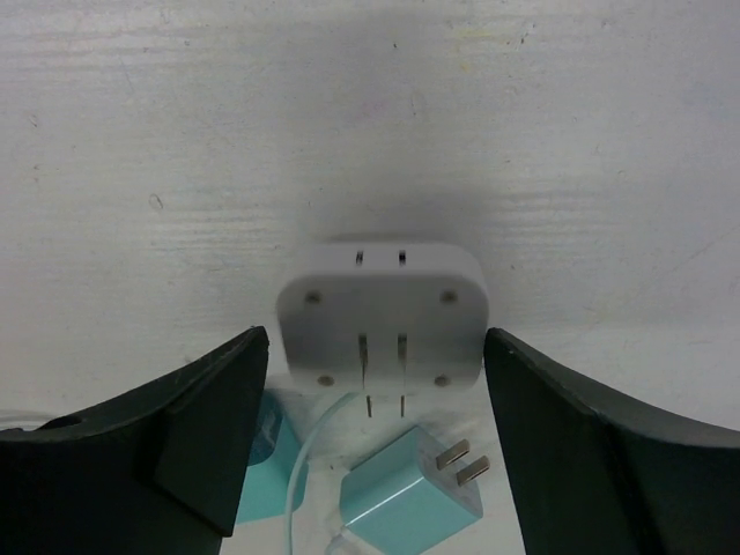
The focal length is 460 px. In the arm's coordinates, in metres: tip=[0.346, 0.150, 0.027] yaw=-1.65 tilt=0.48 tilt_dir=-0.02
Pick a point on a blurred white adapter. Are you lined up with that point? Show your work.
Blurred white adapter: at (378, 305)
Where the gripper would land: (374, 339)
Gap right in the picture ≈ 0.003 m
Gap up in the picture ≈ 0.018 m
Picture right, in the arm's axes = (cos(yaw), sin(yaw)) = (cos(-1.65), sin(-1.65)) = (-0.079, -0.997)
Picture up, in the arm's axes = (-sin(yaw), cos(yaw)) = (0.997, -0.079)
Move = gap right × picture right + gap up × picture up = 0.003 × (-0.079, -0.997) + 0.018 × (0.997, -0.079) = (0.018, -0.004) m
New position = tip + move = (0.346, 0.150) + (0.018, -0.004) = (0.364, 0.146) m
Distance to move = √(0.018² + (-0.004)²) = 0.018 m
Lined up (within 0.02 m)? 0.018 < 0.02, so yes
